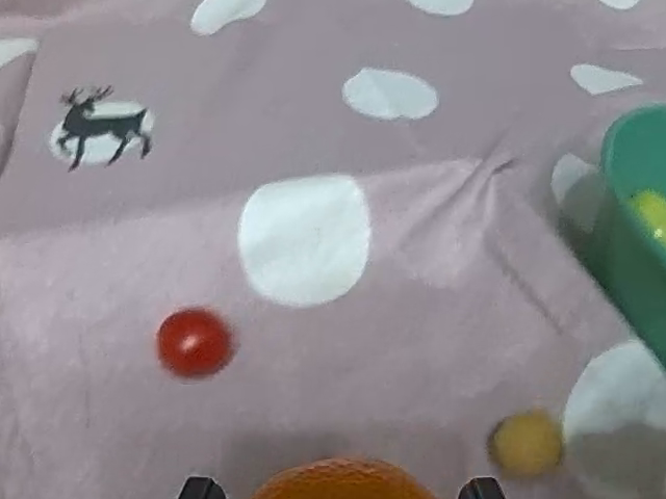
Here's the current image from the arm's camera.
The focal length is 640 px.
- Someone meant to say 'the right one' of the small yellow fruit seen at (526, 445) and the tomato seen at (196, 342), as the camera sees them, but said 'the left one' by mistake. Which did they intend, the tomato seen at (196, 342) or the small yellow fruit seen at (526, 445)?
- the small yellow fruit
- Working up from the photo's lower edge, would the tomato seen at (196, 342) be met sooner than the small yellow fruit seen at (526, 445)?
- no
